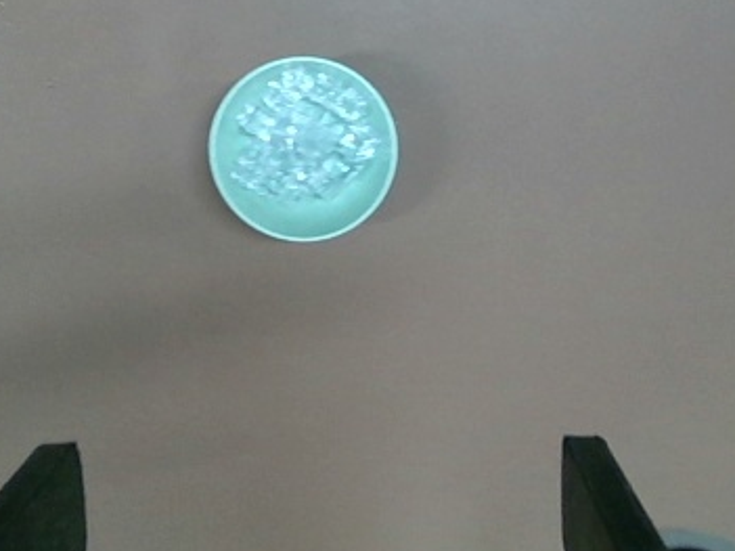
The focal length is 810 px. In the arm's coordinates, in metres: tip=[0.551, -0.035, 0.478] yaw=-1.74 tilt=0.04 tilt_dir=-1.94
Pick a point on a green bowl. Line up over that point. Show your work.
Green bowl: pixel (310, 218)
Where the gripper would land: (336, 165)
Offset right in the picture ≈ -0.020 m
Offset up in the picture ≈ -0.039 m
Picture right, in the arm's axes = (cos(yaw), sin(yaw)) = (cos(-1.74), sin(-1.74)) = (-0.168, -0.986)
Picture up, in the arm's axes = (-sin(yaw), cos(yaw)) = (0.986, -0.168)
Move = offset right × picture right + offset up × picture up = -0.020 × (-0.168, -0.986) + (-0.039) × (0.986, -0.168) = (-0.035, 0.026) m
Goal = tip + move = (0.551, -0.035) + (-0.035, 0.026) = (0.516, -0.009) m
Distance to move = √((-0.035)² + 0.026²) = 0.044 m
Lined up before the move (within 0.02 m)? 0.044 ≥ 0.02, so no
